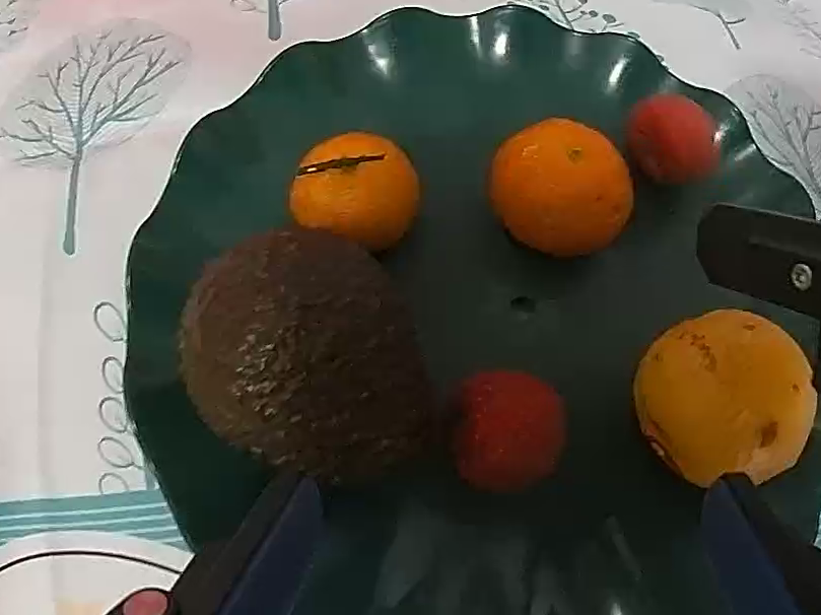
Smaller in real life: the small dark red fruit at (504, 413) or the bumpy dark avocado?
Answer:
the small dark red fruit
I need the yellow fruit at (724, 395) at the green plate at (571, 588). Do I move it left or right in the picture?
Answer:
left
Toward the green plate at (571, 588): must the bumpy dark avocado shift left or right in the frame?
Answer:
right
